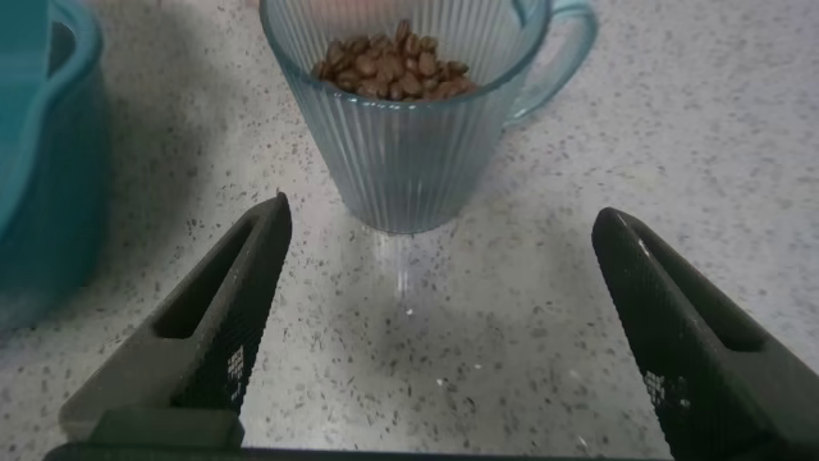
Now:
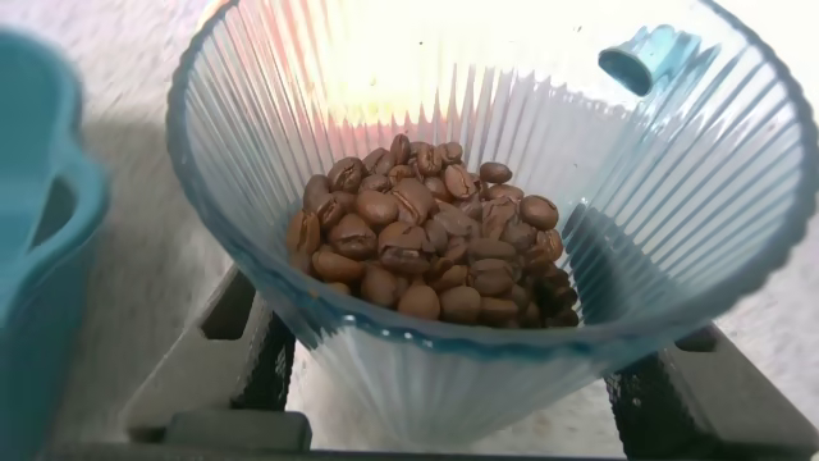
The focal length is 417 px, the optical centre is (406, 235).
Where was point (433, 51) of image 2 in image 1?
out of view
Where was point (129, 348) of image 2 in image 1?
[155, 194]
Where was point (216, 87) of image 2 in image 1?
out of view
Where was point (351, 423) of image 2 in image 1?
[346, 244]
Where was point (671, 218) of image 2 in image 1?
out of view
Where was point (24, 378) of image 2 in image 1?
[70, 195]
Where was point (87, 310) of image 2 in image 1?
[115, 166]
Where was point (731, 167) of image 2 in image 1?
out of view
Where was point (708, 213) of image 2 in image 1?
out of view
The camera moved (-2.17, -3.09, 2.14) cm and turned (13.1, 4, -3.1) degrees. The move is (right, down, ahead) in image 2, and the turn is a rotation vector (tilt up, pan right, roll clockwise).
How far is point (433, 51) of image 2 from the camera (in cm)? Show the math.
Match in image 1: out of view, so can't triangulate
Depth by eye ≈ 12.5 cm
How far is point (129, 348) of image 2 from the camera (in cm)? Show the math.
Match in image 1: (155, 194)
Lens distortion: small
Corrected for the turn = (155, 194) rotated by (-13.1, -4, 3.1) degrees = (114, 275)
Disparity in y = 275 - 348 = -73 px
Pixels from centre = 275 - 235 = 40 px
Depth = (focal length * move down - pixels from centre * move ahead) / disparity = (417 * (-3.09) - 40 * 2.14) / (-73) = (-1288.53 - 85.6) / (-73) = -1374.13 / (-73) = 18.8 cm
